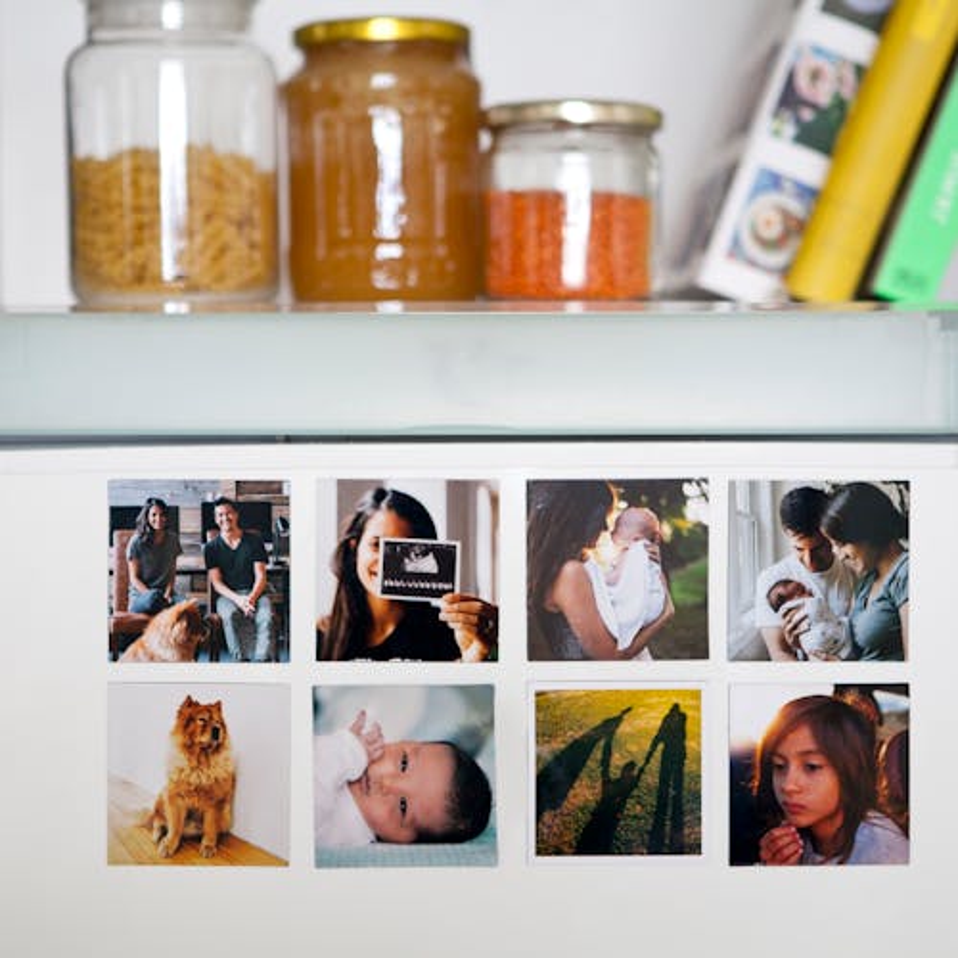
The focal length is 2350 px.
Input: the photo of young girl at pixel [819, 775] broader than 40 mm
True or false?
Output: true
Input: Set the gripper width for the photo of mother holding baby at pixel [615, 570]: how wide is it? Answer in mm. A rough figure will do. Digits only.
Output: 90
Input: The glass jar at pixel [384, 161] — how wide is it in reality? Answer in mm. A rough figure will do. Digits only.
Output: 86
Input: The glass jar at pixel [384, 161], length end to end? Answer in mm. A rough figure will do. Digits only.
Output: 128
